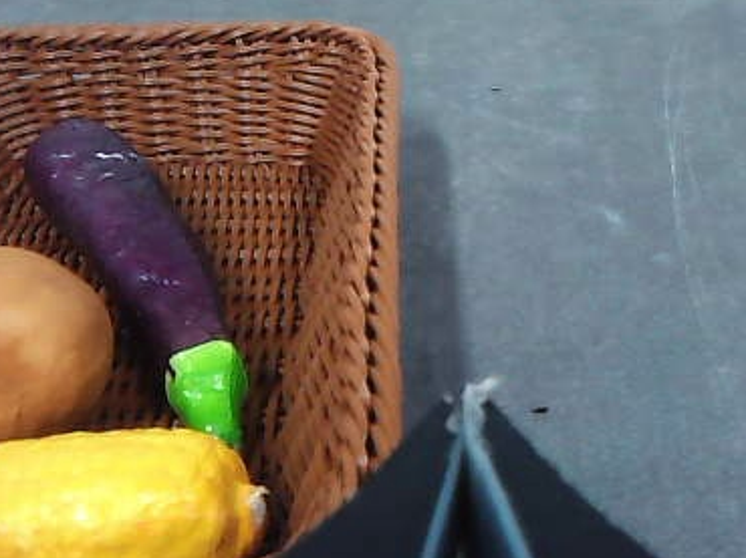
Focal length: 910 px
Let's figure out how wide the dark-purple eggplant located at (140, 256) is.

Something like 3.1 centimetres.

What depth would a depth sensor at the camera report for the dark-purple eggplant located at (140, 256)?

I'd estimate 28.1 centimetres.

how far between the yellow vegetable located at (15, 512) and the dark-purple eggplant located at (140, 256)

10.0 centimetres or so.

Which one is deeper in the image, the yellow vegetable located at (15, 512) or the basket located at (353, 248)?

The basket is further away.

